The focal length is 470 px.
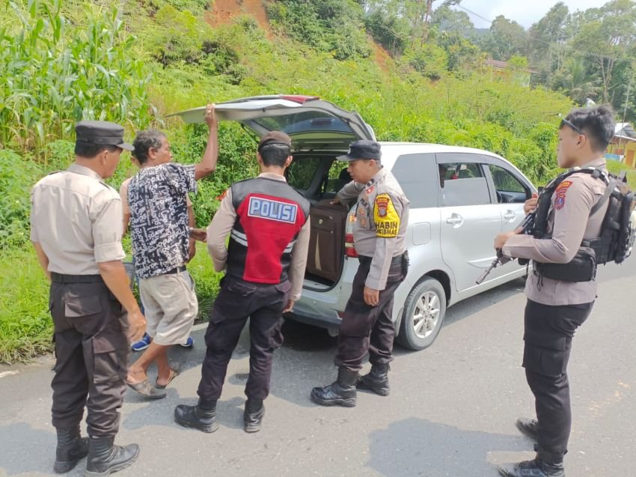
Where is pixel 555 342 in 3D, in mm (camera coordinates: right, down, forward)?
(1270, 556, 2531)

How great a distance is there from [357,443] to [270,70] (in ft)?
43.9

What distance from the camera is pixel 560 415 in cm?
254

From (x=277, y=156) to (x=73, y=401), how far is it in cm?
176

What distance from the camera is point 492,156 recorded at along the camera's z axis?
493cm

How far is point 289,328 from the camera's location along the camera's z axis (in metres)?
4.48

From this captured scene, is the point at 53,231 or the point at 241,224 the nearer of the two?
the point at 53,231

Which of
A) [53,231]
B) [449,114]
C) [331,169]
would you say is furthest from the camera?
[449,114]

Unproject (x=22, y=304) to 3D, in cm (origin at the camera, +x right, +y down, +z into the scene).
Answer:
(-238, 53, 381)

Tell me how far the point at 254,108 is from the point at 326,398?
6.68ft

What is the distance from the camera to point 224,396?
11.0 feet

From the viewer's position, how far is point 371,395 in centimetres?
346

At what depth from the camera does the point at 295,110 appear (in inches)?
126

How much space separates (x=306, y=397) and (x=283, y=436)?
490mm

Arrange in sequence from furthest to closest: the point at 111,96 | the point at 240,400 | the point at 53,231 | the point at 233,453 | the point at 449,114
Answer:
the point at 449,114 → the point at 111,96 → the point at 240,400 → the point at 233,453 → the point at 53,231

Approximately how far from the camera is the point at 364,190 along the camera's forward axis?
3213 mm

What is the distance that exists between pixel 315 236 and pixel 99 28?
14.1ft

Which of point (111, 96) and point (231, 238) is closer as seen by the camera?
point (231, 238)

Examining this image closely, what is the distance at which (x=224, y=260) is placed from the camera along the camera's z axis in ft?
9.66

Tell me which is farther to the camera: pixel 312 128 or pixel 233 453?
pixel 312 128

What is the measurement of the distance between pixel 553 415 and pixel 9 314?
383 cm

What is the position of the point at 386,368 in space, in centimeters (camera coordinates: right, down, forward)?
(50, 96, 349)

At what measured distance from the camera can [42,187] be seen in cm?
230
